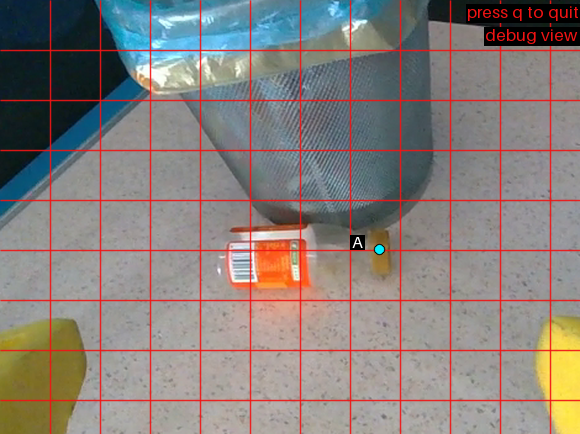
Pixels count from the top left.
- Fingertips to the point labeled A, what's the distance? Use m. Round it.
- 0.34 metres
